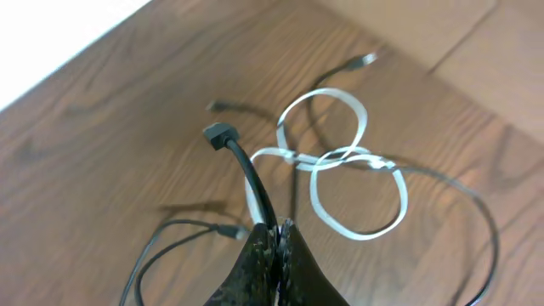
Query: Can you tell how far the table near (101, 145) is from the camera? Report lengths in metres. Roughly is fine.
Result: The depth of the table near (101, 145) is 0.36 m.
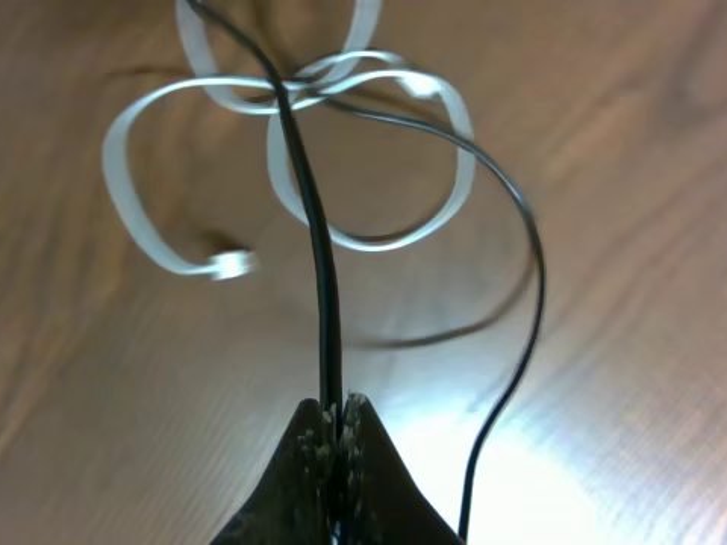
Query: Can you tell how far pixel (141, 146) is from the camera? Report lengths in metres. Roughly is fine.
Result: The depth of pixel (141, 146) is 0.27 m.
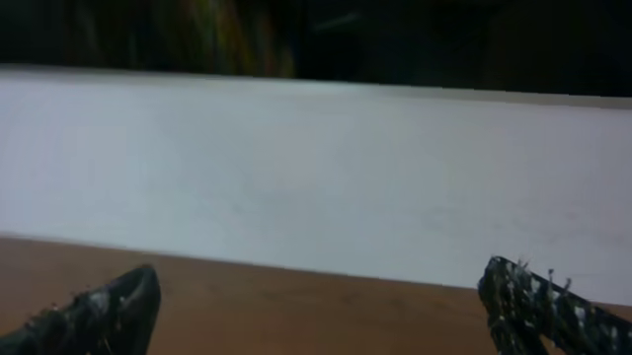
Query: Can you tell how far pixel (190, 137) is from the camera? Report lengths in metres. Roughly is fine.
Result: The depth of pixel (190, 137) is 0.64 m.
